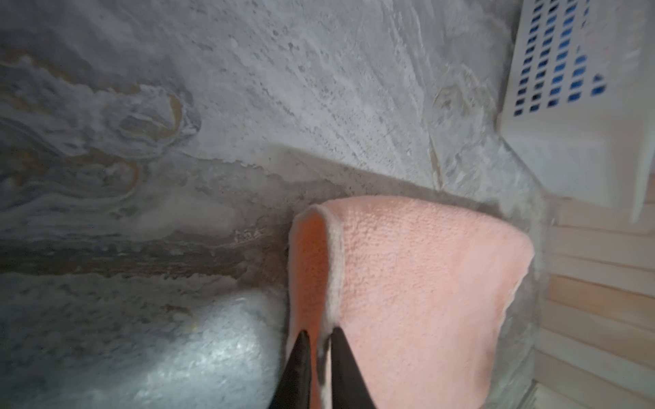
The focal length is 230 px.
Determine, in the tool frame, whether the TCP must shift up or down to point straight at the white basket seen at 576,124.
up

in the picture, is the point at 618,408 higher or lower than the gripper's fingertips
lower

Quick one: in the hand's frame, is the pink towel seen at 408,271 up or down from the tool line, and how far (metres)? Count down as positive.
0.021

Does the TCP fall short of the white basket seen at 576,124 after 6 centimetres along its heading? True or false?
true

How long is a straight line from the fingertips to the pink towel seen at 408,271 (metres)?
0.092

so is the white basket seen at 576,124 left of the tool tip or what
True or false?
false

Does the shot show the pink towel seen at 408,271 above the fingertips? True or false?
true

